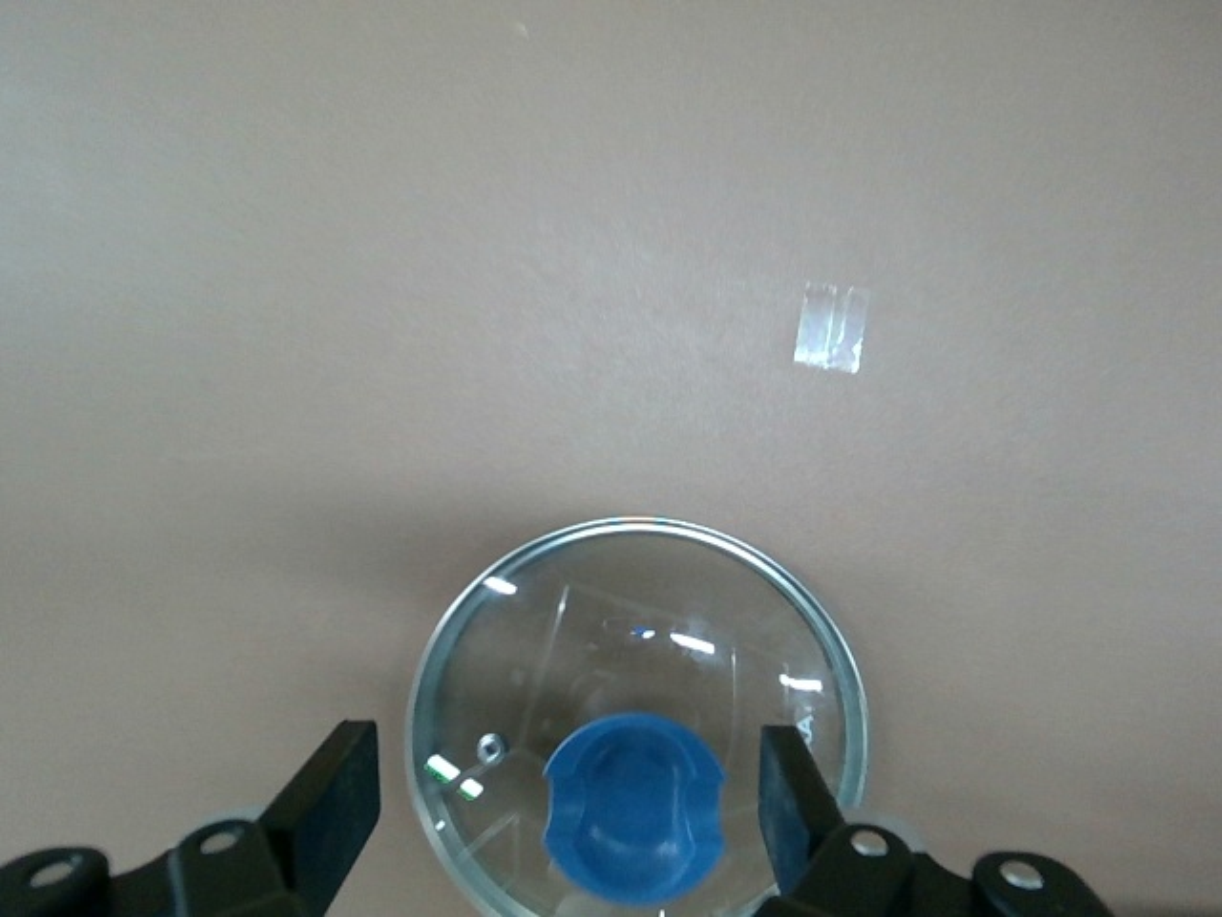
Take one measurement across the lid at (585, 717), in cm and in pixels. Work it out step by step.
True span ≈ 17.1 cm
Edge pixels: (409, 717), (865, 717)
Span in the image = 865 - 409 = 456 px
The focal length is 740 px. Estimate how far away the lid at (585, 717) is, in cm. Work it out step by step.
Depth = focal length · true span / span in the image = 740 · 17.1 / 456 = 27.8 cm
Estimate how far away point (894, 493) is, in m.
0.27
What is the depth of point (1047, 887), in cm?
9.5
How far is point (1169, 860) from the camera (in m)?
0.28
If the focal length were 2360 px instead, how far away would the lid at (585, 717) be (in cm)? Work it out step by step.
Depth = focal length · true span / span in the image = 2360 · 17.1 / 456 = 88.5 cm
